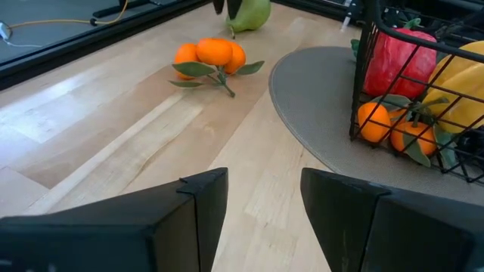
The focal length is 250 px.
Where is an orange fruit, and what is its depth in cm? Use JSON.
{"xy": [214, 47], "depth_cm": 29.0}
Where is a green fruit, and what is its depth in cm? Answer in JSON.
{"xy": [254, 17], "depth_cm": 45.1}
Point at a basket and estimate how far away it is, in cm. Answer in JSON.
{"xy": [456, 159], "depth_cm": 28.1}
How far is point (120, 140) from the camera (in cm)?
24.0
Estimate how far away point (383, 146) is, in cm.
28.7
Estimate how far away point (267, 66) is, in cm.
39.0
